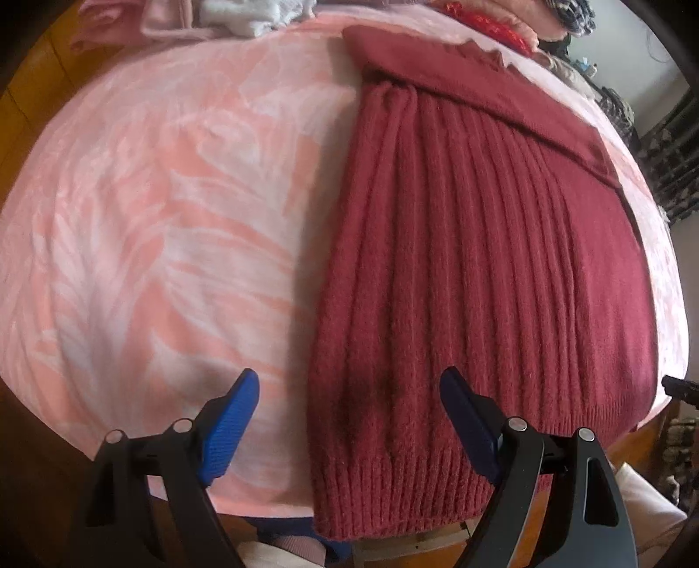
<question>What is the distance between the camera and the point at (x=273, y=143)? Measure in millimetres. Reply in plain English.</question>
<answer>The point at (x=273, y=143) lies at roughly 175 millimetres from the camera.</answer>
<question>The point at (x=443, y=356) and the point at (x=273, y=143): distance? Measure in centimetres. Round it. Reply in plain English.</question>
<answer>The actual distance between the point at (x=443, y=356) and the point at (x=273, y=143) is close to 19 centimetres.</answer>
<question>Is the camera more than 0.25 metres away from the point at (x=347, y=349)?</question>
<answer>no</answer>
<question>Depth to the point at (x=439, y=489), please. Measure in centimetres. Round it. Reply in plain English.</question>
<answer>The distance from the camera to the point at (x=439, y=489) is 11 centimetres.</answer>
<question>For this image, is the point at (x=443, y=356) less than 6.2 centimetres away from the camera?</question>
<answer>no</answer>
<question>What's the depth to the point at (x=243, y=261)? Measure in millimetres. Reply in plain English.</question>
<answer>Seen from the camera, the point at (x=243, y=261) lies at a depth of 150 millimetres.</answer>
